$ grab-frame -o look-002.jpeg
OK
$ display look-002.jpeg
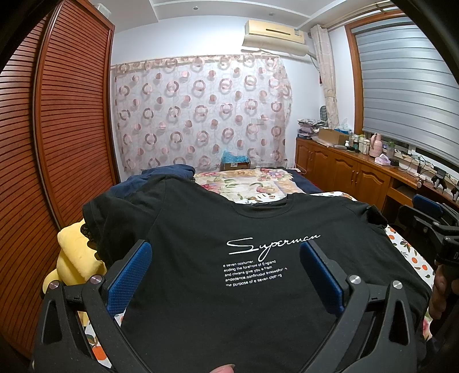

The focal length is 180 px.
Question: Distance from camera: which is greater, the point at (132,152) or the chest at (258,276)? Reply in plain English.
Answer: The point at (132,152) is the farther one.

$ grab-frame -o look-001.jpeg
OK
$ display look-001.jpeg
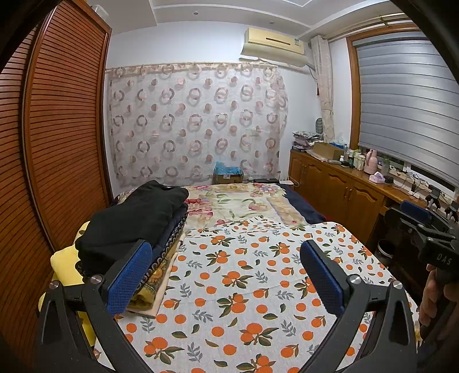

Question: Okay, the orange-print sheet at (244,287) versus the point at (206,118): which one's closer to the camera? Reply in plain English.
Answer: The orange-print sheet at (244,287), by the look of it.

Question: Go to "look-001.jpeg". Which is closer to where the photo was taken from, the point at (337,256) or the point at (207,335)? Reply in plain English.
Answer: Closer: the point at (207,335)

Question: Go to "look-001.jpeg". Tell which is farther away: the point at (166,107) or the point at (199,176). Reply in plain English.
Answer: I think the point at (199,176).

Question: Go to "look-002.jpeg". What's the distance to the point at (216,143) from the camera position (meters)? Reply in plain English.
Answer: The depth is 2.22m.

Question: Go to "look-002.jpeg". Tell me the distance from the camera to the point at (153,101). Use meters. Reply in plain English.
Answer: About 1.88m from the camera.

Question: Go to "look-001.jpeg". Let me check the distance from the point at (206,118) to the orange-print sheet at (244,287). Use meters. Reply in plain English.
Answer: About 2.03m, straight-line.

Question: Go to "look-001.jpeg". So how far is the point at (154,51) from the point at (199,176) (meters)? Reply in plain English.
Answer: It's about 1.78m.

